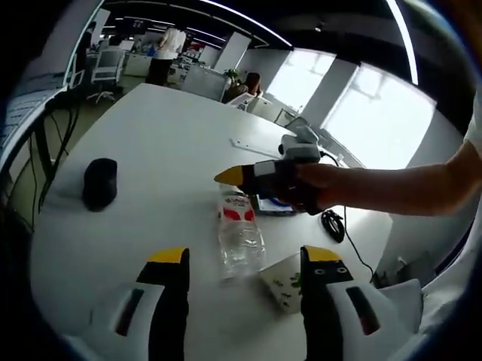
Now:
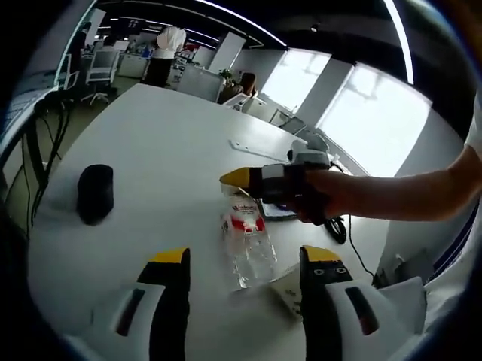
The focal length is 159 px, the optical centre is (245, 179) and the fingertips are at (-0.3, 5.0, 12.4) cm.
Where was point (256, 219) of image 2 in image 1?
[247, 211]
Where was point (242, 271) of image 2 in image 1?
[232, 260]
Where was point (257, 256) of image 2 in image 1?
[247, 245]
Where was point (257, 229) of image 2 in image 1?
[247, 219]
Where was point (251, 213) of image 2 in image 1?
[242, 205]
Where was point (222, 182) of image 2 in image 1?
[217, 181]
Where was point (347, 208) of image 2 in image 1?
[340, 200]
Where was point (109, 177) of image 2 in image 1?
[113, 170]
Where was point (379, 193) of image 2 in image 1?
[372, 185]
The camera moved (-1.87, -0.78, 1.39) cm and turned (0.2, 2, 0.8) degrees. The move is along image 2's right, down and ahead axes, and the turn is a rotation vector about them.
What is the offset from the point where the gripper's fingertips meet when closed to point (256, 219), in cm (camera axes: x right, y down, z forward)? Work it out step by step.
In image 1: (247, 211)
Lens distortion: small
With the camera's turn undone = (247, 211) rotated by (-0.2, -2, -0.8) degrees = (242, 212)
Parallax in x = 242 - 256 = -14 px
Pixels from centre = 242 - 245 = -3 px
Depth = (focal length × move right - pixels from centre × move ahead) / parallax = (159 × (-1.87) - (-3) × 1.39) / (-14) = (-297.33 - (-4.17)) / (-14) = -293.16 / (-14) = 20.9 cm
Right of the camera ≈ 1.5 cm
Down from the camera ≈ 5.4 cm
Offset = (right, down, depth) - fingertips = (1.5, 5.4, 20.9) - (-0.3, 5.0, 12.4) = (1.8, 0.4, 8.5) cm
Between the fingers? no
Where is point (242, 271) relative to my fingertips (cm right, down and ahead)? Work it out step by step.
In image 1: (232, 260)
Lens distortion: too large to triangulate
Depth by eye ≈ 18.3 cm
Right of the camera ≈ -0.3 cm
Down from the camera ≈ 12.0 cm
Offset = (right, down, depth) - fingertips = (-0.3, 12.0, 18.3) - (-0.3, 5.0, 12.4) = (0.0, 7.0, 5.9) cm
Between the fingers? no
